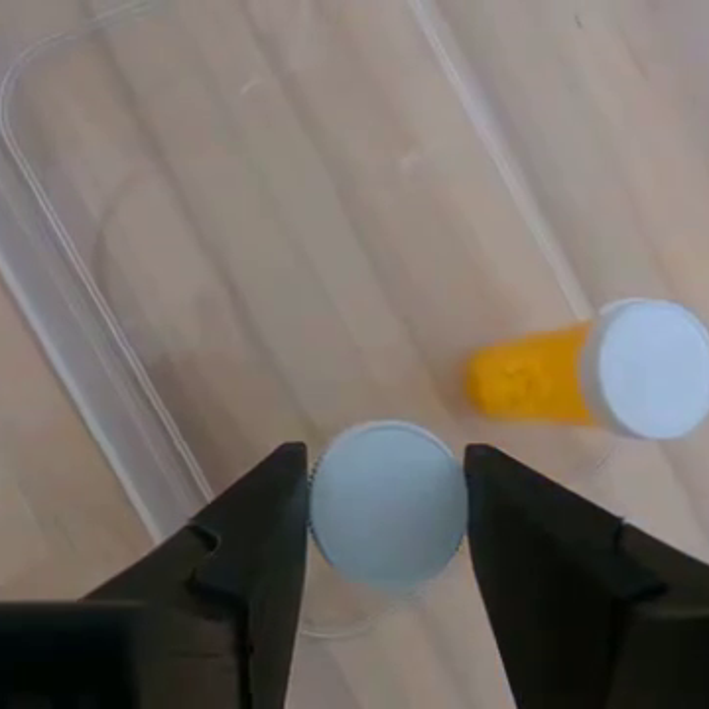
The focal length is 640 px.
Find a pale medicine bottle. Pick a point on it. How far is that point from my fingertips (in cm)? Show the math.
Where the fingertips would meet: at (393, 467), depth ≈ 10.9 cm
Pale medicine bottle: at (385, 505), depth ≈ 10.7 cm
Forward = object depth - fingertip depth = 10.7 - 10.9 = -0.2 cm
Right of the fingertips ≈ -0.2 cm
Down from the fingertips ≈ 0.6 cm
Total distance = √(forward² + right² + down²) = √((-0.2)² + (-0.2)² + 0.6²) = 0.7 cm
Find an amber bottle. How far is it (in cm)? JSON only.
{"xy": [595, 371], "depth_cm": 13.2}
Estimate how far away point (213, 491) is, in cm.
16.8
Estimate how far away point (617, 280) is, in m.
0.196
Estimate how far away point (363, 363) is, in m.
0.178
